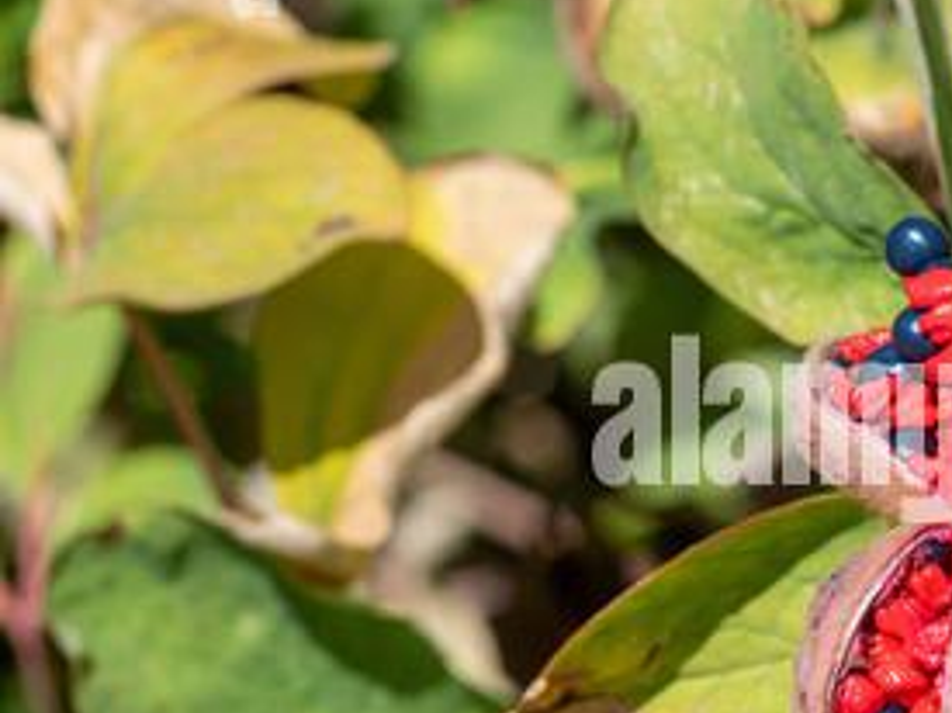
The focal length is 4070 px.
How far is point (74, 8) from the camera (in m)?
0.624
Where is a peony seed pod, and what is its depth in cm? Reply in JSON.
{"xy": [919, 576], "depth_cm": 42.4}
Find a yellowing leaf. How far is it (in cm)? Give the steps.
Location: (396, 347)
Edge pixels: (271, 541), (517, 164)
Size in pixels = sqrt((517 - 271)**2 + (541 - 164)**2) = 450 px
True size ~ 6.6 cm
Distance = focal length * true size / size in pixels = 4070 * 6.6 / 450 = 59.7 cm
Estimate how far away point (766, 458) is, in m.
0.606
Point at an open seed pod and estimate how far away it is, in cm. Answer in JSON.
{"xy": [915, 690], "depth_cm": 42.3}
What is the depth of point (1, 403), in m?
0.659
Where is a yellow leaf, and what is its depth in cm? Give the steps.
Location: (240, 205)
Edge pixels: (77, 275), (385, 150)
Size in pixels = sqrt((385 - 77)**2 + (275 - 150)**2) = 332 px
True size ~ 4.6 cm
Distance = focal length * true size / size in pixels = 4070 * 4.6 / 332 = 56.4 cm
